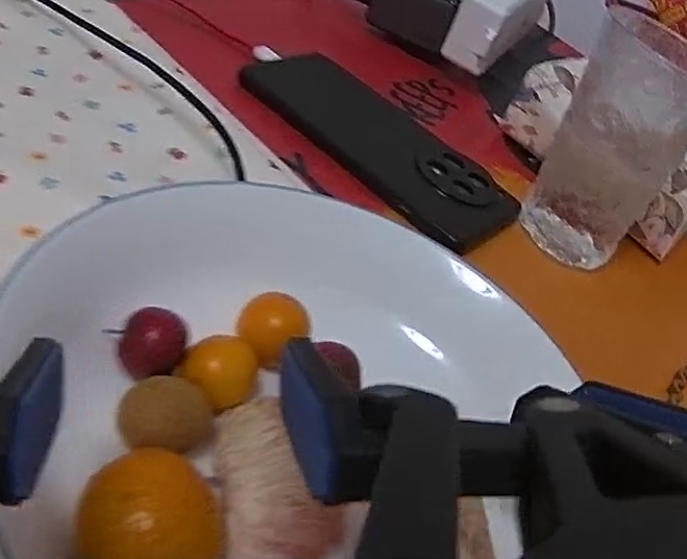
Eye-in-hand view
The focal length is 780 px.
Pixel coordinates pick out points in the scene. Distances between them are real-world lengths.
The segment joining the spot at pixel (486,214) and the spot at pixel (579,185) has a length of 5.3 cm.
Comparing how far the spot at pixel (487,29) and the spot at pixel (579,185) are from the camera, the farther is the spot at pixel (487,29).
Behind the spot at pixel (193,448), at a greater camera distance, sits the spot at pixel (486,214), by 18.3 cm.
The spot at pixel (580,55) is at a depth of 73.7 cm.
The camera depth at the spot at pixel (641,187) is 39.0 cm.
